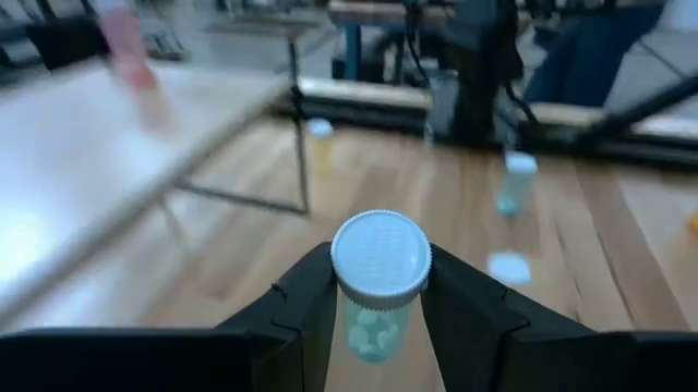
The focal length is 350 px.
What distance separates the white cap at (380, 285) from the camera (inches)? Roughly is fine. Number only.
3
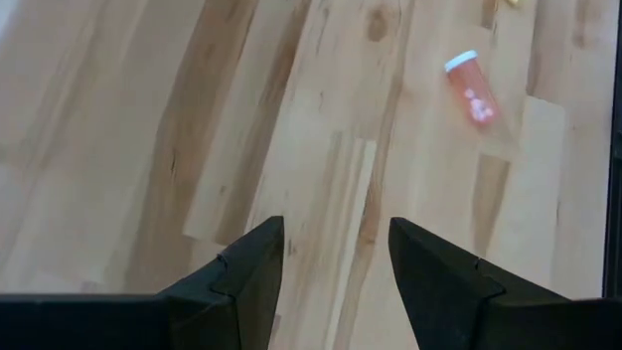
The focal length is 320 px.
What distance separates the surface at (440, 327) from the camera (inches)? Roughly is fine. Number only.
3
